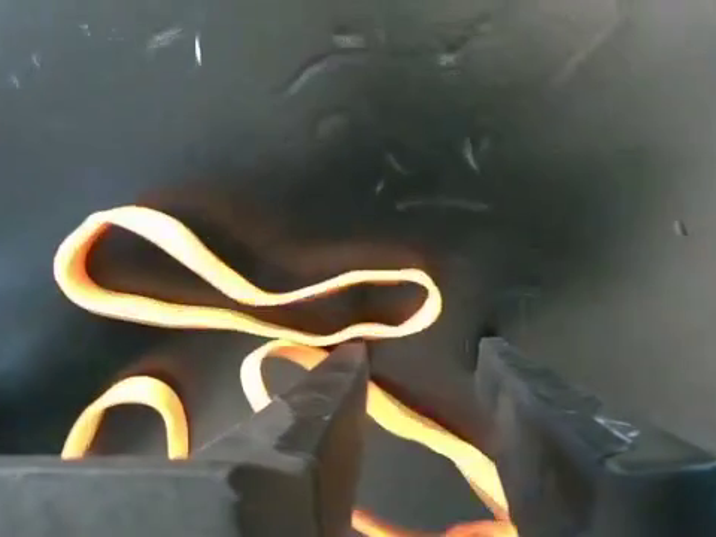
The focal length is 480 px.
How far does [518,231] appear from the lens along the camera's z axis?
0.317 feet

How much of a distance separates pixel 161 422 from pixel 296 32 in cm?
9.7

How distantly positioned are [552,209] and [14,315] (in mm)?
120

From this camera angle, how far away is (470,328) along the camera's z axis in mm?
107

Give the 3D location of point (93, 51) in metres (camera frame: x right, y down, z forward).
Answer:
(-0.047, -0.039, 0.088)

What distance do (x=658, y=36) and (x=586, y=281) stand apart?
0.154 feet

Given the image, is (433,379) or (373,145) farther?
(433,379)

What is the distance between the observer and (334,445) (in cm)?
6.9

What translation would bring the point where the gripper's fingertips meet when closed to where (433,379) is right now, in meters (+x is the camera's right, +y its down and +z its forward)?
(0.003, 0.006, 0.004)

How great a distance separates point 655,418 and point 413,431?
0.059 meters

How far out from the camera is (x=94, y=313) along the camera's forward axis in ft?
0.364

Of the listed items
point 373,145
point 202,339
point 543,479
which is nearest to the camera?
point 543,479

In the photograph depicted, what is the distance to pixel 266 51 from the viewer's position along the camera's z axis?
0.086m

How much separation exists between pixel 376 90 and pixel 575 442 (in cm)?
6.6

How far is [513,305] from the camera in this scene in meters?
0.103

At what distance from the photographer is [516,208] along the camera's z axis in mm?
95

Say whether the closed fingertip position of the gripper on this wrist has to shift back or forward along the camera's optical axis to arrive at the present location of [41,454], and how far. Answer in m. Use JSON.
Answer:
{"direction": "forward", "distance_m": 0.021}

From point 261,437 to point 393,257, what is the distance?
1.94 inches

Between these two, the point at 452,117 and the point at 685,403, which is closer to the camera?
the point at 452,117

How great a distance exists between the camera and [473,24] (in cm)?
8.2

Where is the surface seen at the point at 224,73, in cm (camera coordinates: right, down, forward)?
(-2.4, -3.5, 8.8)

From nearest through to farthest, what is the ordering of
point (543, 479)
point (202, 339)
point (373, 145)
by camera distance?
point (543, 479) → point (373, 145) → point (202, 339)

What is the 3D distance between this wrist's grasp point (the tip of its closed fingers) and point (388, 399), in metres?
0.014

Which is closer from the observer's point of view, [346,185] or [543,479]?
[543,479]

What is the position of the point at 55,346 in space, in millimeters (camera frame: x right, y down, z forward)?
(-71, 18, 115)

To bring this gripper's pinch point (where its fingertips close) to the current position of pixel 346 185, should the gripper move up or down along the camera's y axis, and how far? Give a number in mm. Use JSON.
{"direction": "up", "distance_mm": 36}

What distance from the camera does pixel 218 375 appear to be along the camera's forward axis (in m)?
0.116
